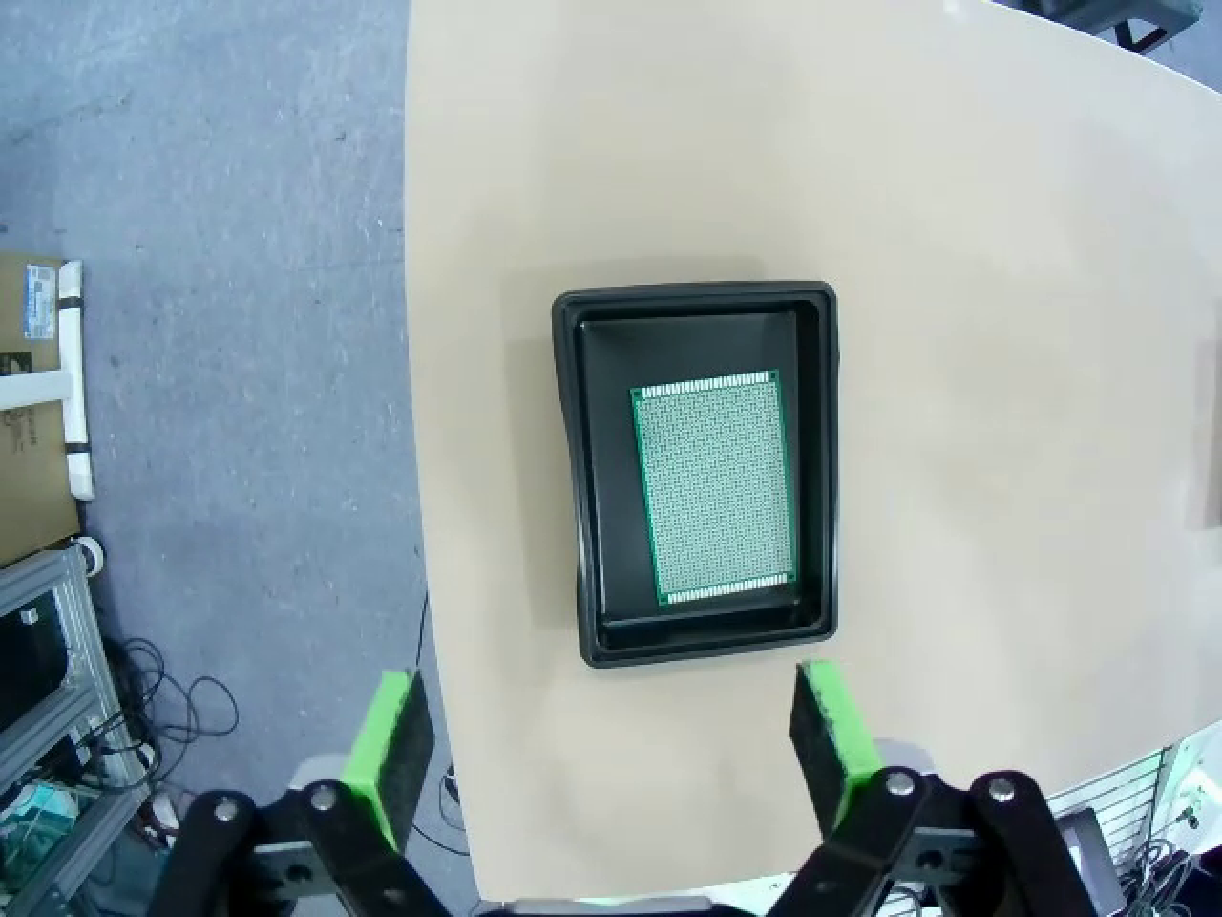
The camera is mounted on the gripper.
the board located at (713, 488) longest dimension: 4.6in
object width the board located at (713, 488): 3.1in
the board located at (713, 488) depth from viewpoint: 14.2in
the tray located at (608, 488) depth value: 14.0in
